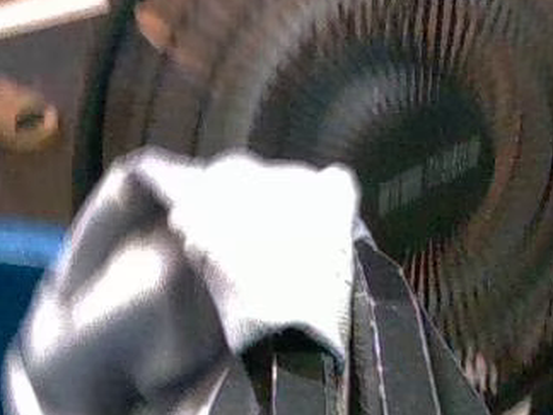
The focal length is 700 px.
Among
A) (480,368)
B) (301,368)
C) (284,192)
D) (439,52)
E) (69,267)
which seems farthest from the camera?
(480,368)

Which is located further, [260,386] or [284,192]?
[284,192]

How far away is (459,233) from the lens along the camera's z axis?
0.388 meters

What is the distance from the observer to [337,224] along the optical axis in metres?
0.096

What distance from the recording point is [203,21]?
0.299 m

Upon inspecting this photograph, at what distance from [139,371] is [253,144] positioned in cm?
21.7

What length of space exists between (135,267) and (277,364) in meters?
0.039

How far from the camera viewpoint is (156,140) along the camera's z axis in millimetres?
304

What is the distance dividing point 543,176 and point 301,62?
0.168m

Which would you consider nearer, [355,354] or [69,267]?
[355,354]

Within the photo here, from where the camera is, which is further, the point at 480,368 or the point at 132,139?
the point at 480,368

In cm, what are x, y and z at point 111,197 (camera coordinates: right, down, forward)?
(-2.7, -0.2, 11.5)

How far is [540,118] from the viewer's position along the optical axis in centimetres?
39.1

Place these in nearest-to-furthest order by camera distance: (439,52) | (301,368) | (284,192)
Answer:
(301,368)
(284,192)
(439,52)

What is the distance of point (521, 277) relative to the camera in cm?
42.4

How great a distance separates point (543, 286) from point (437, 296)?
0.083 metres

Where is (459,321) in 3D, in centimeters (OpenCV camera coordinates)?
(10.4, 6.5, 40.9)

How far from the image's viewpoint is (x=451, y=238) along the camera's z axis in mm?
385

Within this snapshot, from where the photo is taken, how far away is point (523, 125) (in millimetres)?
386

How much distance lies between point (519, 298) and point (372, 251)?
358mm

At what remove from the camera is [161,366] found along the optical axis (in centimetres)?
11.1

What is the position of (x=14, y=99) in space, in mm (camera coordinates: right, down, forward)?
(-467, -192, 1227)
